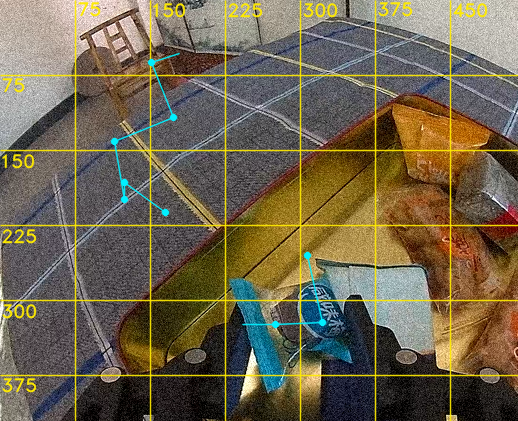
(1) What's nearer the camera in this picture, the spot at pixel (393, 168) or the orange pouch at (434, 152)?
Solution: The orange pouch at (434, 152).
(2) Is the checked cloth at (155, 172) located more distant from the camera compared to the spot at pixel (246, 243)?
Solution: Yes.
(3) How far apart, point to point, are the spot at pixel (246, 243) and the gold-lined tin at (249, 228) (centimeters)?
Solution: 1.0 cm.
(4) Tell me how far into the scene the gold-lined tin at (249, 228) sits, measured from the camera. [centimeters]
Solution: 14.0 cm.
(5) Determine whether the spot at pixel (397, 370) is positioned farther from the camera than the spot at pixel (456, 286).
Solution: No.
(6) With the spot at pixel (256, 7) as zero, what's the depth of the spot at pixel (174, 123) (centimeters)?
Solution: -64.1 cm.
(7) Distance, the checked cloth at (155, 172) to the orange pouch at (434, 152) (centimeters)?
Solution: 22.1 cm.
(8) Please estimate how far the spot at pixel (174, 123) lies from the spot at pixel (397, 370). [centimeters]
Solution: 29.8 cm.
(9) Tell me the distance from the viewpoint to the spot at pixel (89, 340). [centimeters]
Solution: 15.5 cm.
